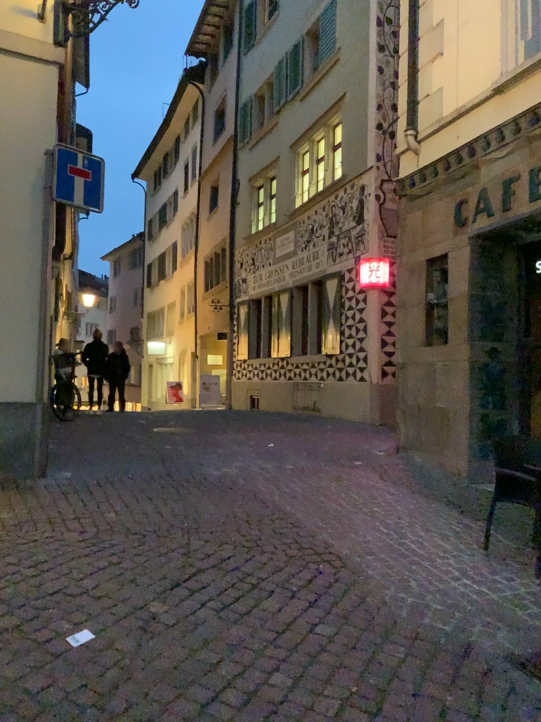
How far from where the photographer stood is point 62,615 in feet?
9.08

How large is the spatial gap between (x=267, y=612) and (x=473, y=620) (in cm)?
107

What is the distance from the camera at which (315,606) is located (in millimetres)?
3152

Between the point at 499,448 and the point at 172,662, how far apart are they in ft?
8.56

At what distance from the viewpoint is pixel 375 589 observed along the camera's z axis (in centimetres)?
343

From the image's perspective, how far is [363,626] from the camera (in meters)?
2.97

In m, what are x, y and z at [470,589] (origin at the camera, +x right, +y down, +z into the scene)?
(1.18, 1.38, 3.50)

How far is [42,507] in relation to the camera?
441 cm

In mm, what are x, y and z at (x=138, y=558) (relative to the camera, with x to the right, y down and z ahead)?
(-782, 1222, 3568)

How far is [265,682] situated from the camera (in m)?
2.41

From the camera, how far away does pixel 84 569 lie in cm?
331

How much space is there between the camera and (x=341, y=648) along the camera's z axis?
2.73m

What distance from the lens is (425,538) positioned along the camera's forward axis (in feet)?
14.1

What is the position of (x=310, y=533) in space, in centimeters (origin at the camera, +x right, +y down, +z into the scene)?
(29, 131, 435)
